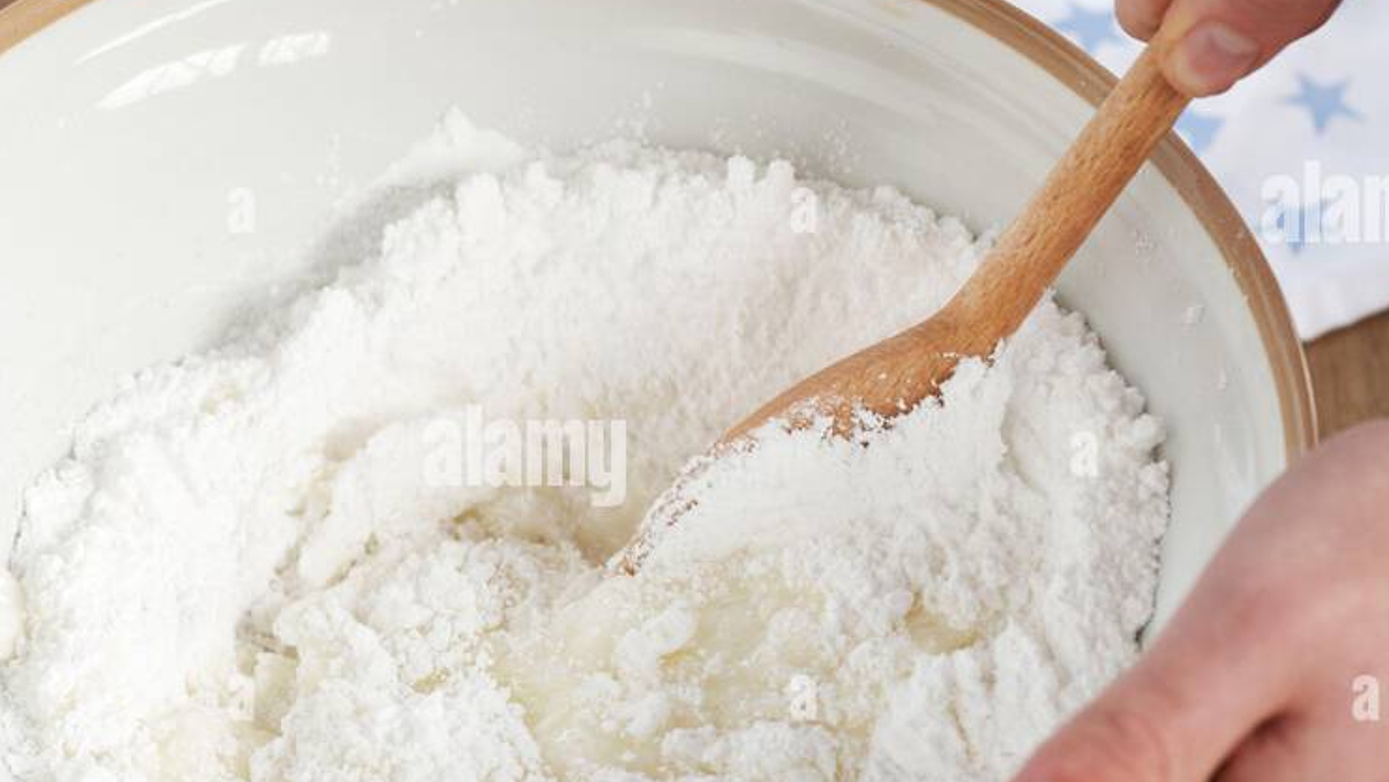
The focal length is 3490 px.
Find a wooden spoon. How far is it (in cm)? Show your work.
Pixel: (979, 295)
Edges: (628, 572), (1183, 100)
Size in the image = √((1183 − 628)² + (572 − 100)²) = 729 px
Physical size ≈ 13.0 cm
Distance = focal length × physical size ÷ size in the image = 3490 × 13.0 ÷ 729 = 62.2 cm
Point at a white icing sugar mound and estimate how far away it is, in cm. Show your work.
Pixel: (518, 692)
Edges: (12, 732), (1161, 477)
Size in the image = √((1161 − 12)² + (732 − 477)²) = 1177 px
Physical size ≈ 21.3 cm
Distance = focal length × physical size ÷ size in the image = 3490 × 21.3 ÷ 1177 = 63.2 cm
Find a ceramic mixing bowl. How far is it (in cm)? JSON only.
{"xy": [302, 124], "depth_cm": 66.6}
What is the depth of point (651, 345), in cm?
67.3
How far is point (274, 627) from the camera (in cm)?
64.4
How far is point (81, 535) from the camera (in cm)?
63.6
